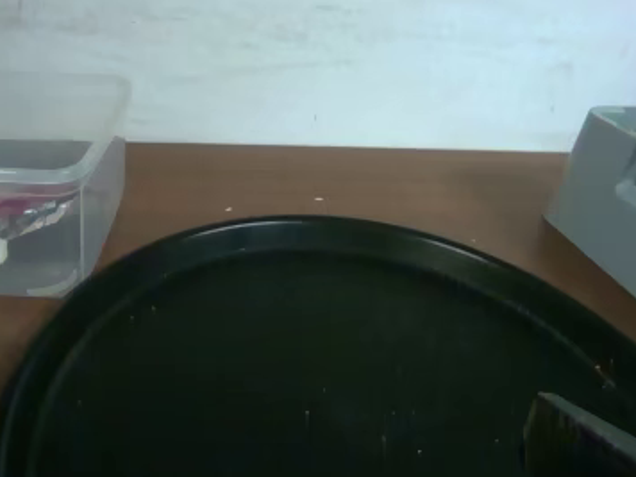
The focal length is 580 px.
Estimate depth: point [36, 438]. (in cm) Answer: 26 cm
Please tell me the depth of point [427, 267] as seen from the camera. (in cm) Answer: 44 cm
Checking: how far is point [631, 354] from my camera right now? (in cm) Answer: 37 cm
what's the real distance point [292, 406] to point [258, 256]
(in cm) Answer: 14 cm
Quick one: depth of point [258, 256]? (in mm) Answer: 427 mm
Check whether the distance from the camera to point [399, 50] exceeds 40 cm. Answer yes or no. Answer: Yes
